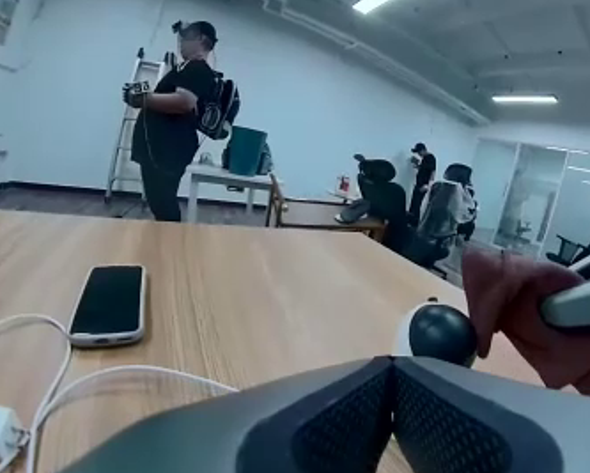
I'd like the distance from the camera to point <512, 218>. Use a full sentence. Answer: The camera is separated from point <512, 218> by 4.12 m.
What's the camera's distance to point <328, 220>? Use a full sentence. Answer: Point <328, 220> has a depth from the camera of 1.49 m.
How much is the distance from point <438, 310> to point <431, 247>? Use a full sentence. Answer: Point <431, 247> lies at a distance from point <438, 310> of about 1.76 m.
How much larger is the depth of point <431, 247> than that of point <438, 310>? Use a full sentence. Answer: Along the optical axis, point <431, 247> is offset behind point <438, 310> by 1.54 m.
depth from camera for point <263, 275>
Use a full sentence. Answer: Judging by eye, point <263, 275> is 0.46 m from the camera.
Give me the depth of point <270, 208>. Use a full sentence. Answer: Looking through the camera, point <270, 208> is about 1.60 m away.
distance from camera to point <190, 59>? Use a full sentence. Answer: Point <190, 59> lies at roughly 1.52 m from the camera.
